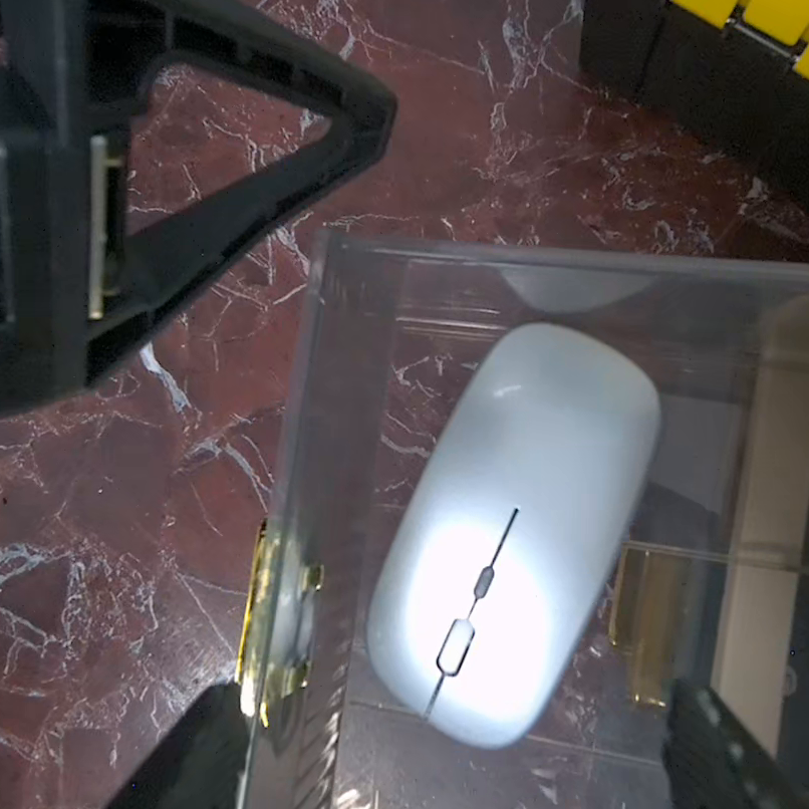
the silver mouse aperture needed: 6 cm
